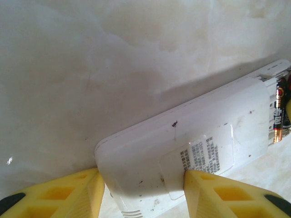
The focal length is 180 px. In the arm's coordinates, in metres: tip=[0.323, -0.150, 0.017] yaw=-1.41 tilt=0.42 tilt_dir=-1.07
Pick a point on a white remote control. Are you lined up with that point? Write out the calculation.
White remote control: at (182, 150)
Where the gripper would land: (143, 175)
Gap right in the image ~ 0.014 m
Gap up in the image ~ 0.018 m
Image right, in the arm's axes = (cos(yaw), sin(yaw)) = (cos(-1.41), sin(-1.41)) = (0.160, -0.987)
Image up, in the arm's axes = (-sin(yaw), cos(yaw)) = (0.987, 0.160)
Move = gap right * image right + gap up * image up = 0.014 * (0.160, -0.987) + 0.018 * (0.987, 0.160) = (0.020, -0.011) m
Target = tip + move = (0.323, -0.150) + (0.020, -0.011) = (0.343, -0.161) m
Distance to move = sqrt(0.020**2 + (-0.011)**2) = 0.023 m
Lined up (within 0.02 m)? 0.023 >= 0.02, so no
